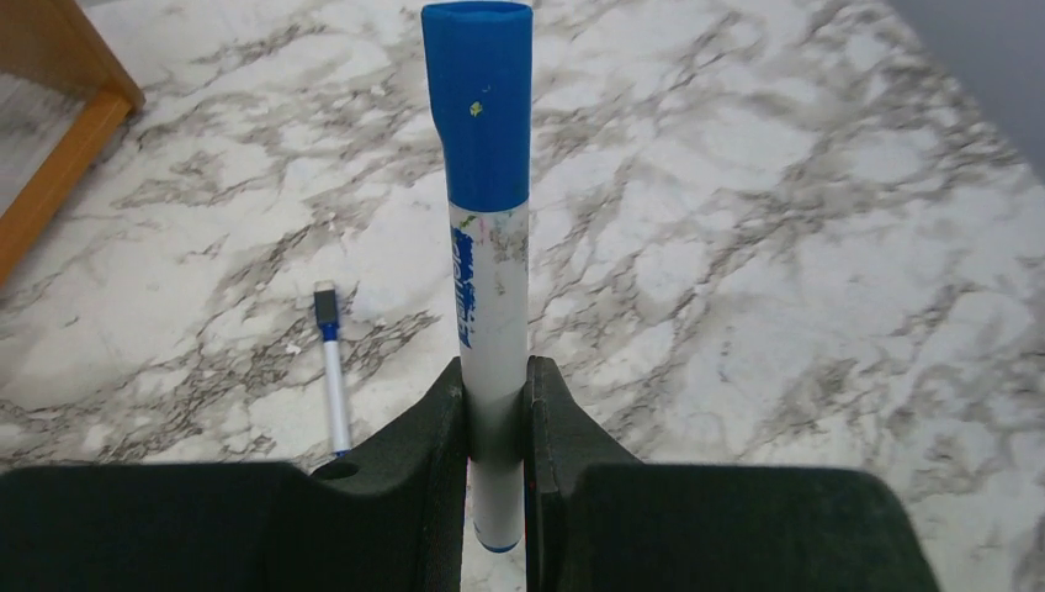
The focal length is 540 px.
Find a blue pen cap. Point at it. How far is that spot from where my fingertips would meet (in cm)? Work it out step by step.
Where the fingertips would meet: at (501, 369), depth ~ 14.9 cm
Blue pen cap: at (477, 31), depth ~ 7.3 cm
Forward = object depth - fingertip depth = 7.3 - 14.9 = -7.6 cm
Right of the fingertips ~ 0.0 cm
Down from the fingertips ~ -5.6 cm
Straight-line distance = sqrt(forward**2 + right**2 + down**2) = sqrt((-7.6)**2 + 0.0**2 + (-5.6)**2) = 9.4 cm
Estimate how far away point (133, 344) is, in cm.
31.5
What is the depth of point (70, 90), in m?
0.350
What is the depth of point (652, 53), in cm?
46.1
